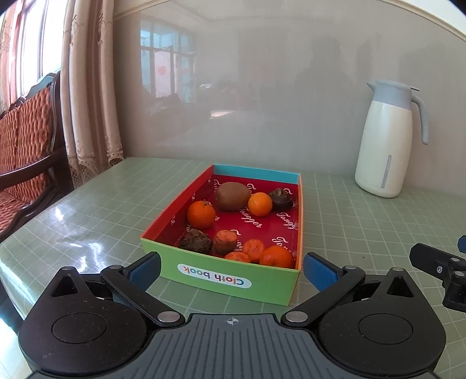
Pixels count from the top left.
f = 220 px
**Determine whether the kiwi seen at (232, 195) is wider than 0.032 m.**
yes

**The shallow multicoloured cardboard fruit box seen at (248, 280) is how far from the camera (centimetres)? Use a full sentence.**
The shallow multicoloured cardboard fruit box seen at (248, 280) lies at roughly 19.6 cm from the camera.

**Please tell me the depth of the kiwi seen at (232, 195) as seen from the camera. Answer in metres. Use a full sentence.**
Measured from the camera, the kiwi seen at (232, 195) is 0.346 m away.

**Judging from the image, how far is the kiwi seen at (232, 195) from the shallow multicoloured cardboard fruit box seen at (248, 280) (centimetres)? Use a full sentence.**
Measured in 3D, the distance from the kiwi seen at (232, 195) to the shallow multicoloured cardboard fruit box seen at (248, 280) is 17.3 cm.

